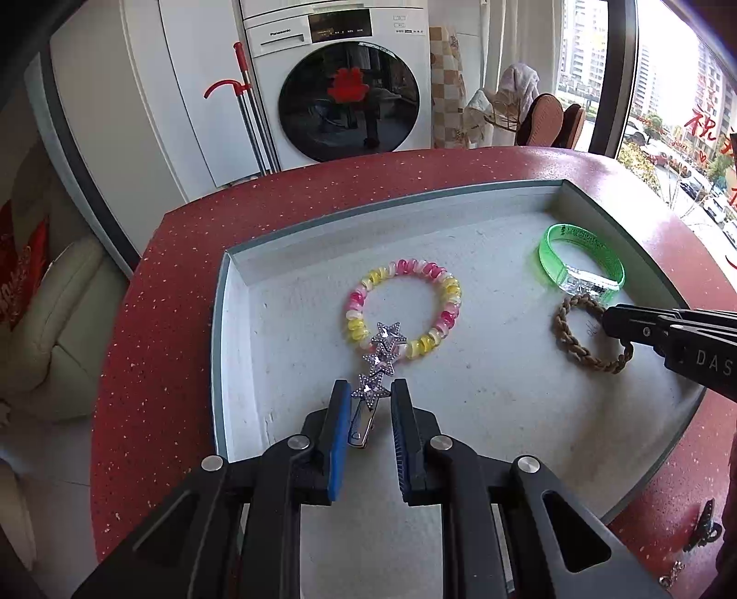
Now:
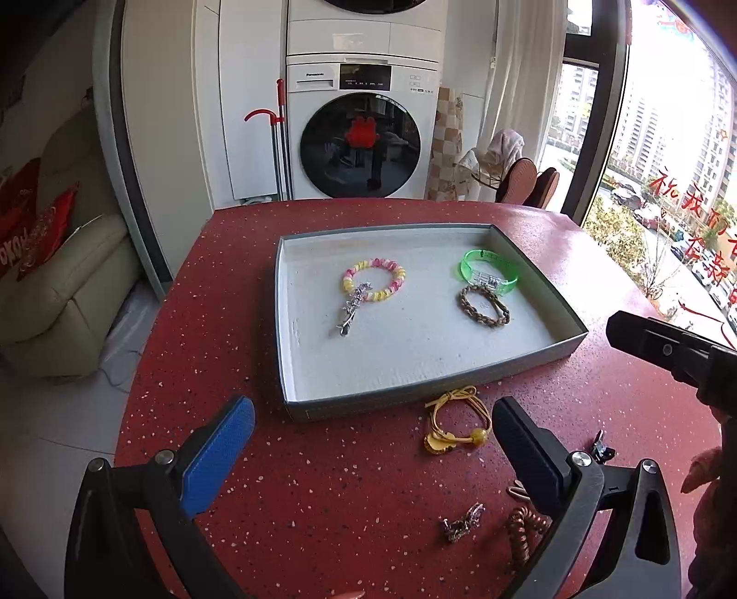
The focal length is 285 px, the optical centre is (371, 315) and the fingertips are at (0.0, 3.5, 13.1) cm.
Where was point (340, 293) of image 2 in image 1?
[346, 346]
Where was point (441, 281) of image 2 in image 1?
[517, 288]
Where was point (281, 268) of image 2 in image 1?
[230, 307]
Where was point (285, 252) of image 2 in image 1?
[241, 273]
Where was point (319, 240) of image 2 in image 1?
[296, 240]
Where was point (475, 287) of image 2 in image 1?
[575, 301]
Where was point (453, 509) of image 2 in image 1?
out of view
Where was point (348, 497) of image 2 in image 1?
out of view
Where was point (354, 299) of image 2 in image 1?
[374, 369]
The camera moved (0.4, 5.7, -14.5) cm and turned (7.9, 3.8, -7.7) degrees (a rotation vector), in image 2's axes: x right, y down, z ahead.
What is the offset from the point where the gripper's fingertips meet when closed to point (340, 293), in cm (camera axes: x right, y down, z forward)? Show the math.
Same point in image 1: (346, 346)
Lens distortion: small
With the camera's turn undone = (346, 346) rotated by (-7.9, -3.8, 7.7) degrees = (319, 382)
Shift in y = 382 - 293 = 89 px
Pixels from centre = 382 - 315 = 67 px
Depth = (focal length * move down - pixels from centre * move ahead) / shift = (285 * 5.7 - 67 * (-14.5)) / 89 = (1624.5 - (-971.5)) / 89 = 2596 / 89 = 29.2 cm
Right of the camera = (x - centre x) * depth / focal length = (340 - 371) * 29.2 / 285 = -3.2 cm
Down from the camera = (y - centre y) * depth / focal length = (293 - 315) * 29.2 / 285 = -2.3 cm
Offset = (right, down, depth) - fingertips = (-3.2, -2.3, 29.2) - (0.0, 3.5, 13.1) = (-3.2, -5.8, 16.1) cm
Between the fingers? no
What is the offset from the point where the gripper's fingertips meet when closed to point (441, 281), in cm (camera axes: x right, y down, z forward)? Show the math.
Same point in image 1: (517, 288)
Lens distortion: large, but it has little effect on this depth
With the camera's turn undone = (517, 288) rotated by (-7.9, -3.8, 7.7) degrees = (494, 345)
Shift in y = 345 - 281 = 64 px
Pixels from centre = 345 - 315 = 30 px
Depth = (focal length * move down - pixels from centre * move ahead) / shift = (285 * 5.7 - 30 * (-14.5)) / 64 = (1624.5 - (-435)) / 64 = 2059.5 / 64 = 32.2 cm
Right of the camera ≈ 8.2 cm
Down from the camera ≈ -3.9 cm
Offset = (right, down, depth) - fingertips = (8.2, -3.9, 32.2) - (0.0, 3.5, 13.1) = (8.2, -7.4, 19.1) cm
Between the fingers? no
